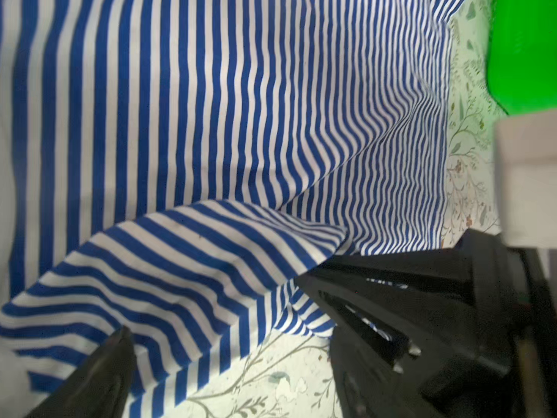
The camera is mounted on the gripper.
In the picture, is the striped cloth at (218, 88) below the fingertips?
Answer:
no
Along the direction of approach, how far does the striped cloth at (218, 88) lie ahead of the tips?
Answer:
approx. 9 cm
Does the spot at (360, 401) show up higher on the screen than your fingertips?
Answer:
no
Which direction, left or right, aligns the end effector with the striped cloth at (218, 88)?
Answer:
left
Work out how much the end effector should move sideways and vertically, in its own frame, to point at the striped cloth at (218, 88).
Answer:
left 1 cm, up 7 cm
